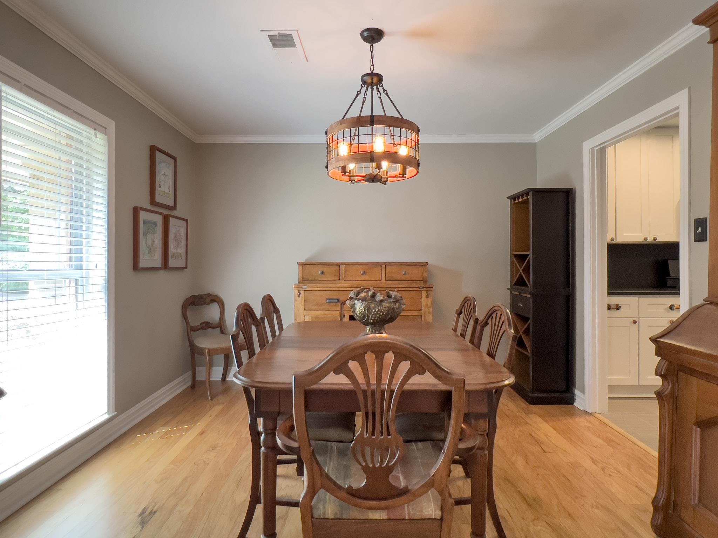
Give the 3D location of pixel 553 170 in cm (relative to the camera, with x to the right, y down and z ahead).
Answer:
(182, -92, 394)

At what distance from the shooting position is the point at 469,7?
2.12 metres

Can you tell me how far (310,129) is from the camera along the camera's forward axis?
407 centimetres

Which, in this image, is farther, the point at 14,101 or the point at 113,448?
the point at 113,448

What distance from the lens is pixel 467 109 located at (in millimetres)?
3541

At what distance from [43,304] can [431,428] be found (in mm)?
2127

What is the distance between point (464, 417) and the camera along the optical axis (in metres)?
1.66

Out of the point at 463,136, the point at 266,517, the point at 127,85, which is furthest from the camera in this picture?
the point at 463,136

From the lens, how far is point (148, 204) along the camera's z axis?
3.35 metres

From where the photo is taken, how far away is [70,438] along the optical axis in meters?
2.40

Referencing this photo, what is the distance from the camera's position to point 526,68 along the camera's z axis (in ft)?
9.11

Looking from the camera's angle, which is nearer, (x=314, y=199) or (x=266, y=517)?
(x=266, y=517)

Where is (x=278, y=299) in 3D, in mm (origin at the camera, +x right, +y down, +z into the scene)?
(-821, 313, 4301)

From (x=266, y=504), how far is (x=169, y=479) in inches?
40.0

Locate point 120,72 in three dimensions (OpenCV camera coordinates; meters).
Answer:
(-1.60, -1.33, 2.84)

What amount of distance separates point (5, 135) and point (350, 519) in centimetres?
227

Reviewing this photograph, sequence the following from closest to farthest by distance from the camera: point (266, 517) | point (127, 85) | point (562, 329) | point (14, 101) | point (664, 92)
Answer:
point (266, 517) < point (14, 101) < point (664, 92) < point (127, 85) < point (562, 329)

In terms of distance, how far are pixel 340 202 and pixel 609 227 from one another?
251 cm

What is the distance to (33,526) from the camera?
1866 millimetres

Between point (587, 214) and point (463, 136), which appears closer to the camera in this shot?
point (587, 214)

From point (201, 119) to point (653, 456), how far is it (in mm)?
4242

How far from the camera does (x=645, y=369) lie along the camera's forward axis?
3557 millimetres

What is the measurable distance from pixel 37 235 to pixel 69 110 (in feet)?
2.51
